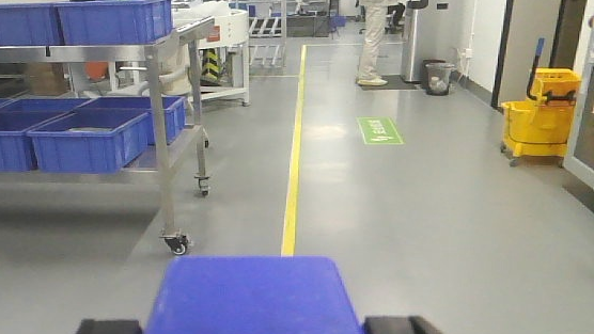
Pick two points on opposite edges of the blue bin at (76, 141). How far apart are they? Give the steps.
Physical size ≈ 45.3 cm
Edges: (33, 141), (146, 141)
Size in pixels = 146 - 33 = 113 px
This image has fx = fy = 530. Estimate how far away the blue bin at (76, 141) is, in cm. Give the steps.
Depth = focal length × physical size / size in pixels = 530 × 45.3 / 113 = 212.5 cm
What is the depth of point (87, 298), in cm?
190.7
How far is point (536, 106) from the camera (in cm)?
279.9
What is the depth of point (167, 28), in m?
2.10
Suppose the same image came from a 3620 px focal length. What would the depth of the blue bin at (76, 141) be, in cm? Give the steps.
Depth = focal length × physical size / size in pixels = 3620 × 45.3 / 113 = 1451.2 cm
